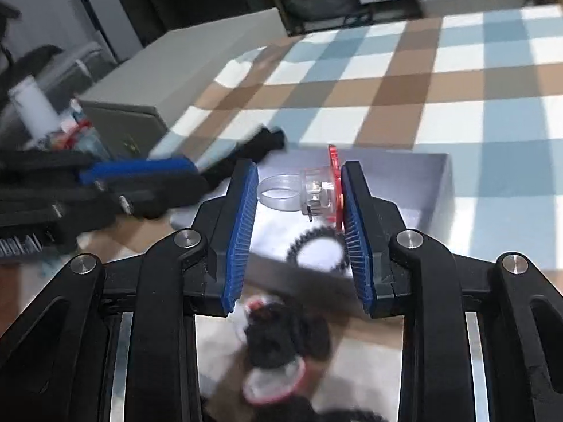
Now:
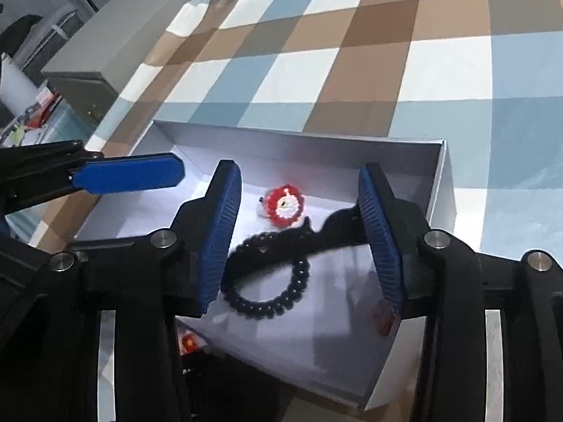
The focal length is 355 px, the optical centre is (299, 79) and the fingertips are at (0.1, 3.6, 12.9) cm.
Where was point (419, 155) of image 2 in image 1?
[429, 164]
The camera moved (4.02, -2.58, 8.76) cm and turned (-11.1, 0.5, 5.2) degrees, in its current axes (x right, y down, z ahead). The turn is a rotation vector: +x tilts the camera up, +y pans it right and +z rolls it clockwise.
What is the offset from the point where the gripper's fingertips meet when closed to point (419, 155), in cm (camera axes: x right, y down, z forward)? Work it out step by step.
Same point in image 1: (429, 164)
Lens distortion: small
Corrected for the turn = (429, 164) rotated by (11.1, -0.5, -5.2) degrees = (426, 82)
Shift in y = 82 - 155 = -73 px
Pixels from centre = 82 - 79 = 3 px
Depth = (focal length · move down - pixels from centre · move ahead) / shift = (355 · (-2.58) - 3 · 8.76) / (-73) = (-915.9 - 26.28) / (-73) = -942.18 / (-73) = 12.9 cm
Right of the camera ≈ 4.6 cm
Down from the camera ≈ 2.9 cm
From the fingertips = (right, down, depth) - fingertips = (4.6, 2.9, 12.9) - (0.1, 3.6, 12.9) = (4.5, -0.7, 0.0) cm
Would the fingertips close on that exact spot? maybe
